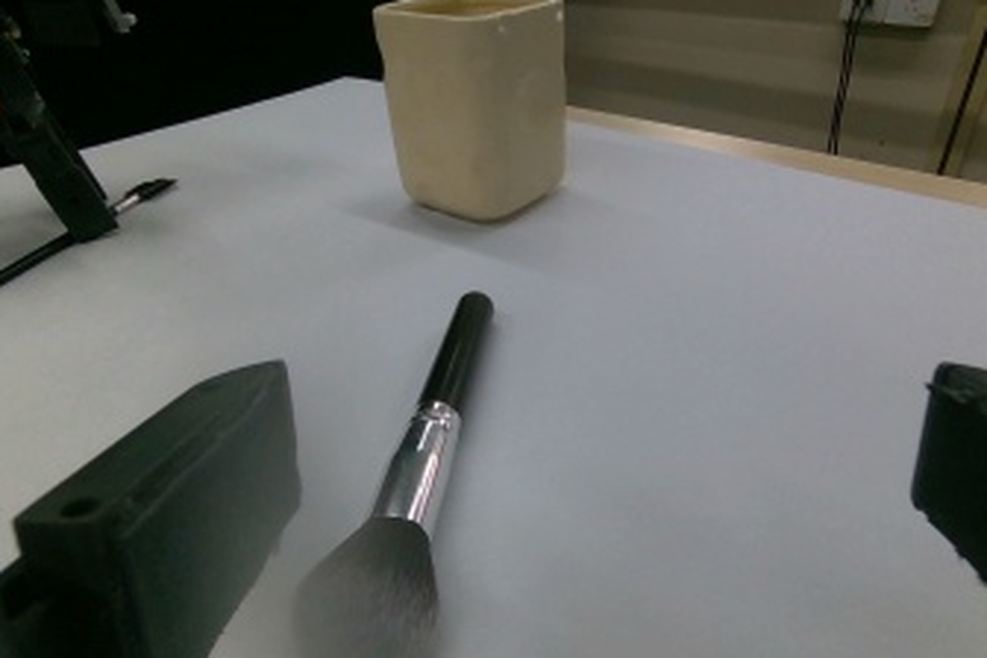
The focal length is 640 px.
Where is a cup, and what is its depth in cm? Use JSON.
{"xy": [471, 42], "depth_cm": 30.2}
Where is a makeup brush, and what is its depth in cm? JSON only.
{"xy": [365, 597], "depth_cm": 15.8}
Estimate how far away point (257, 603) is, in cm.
17.3
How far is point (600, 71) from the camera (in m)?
1.638
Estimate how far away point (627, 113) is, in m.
1.647
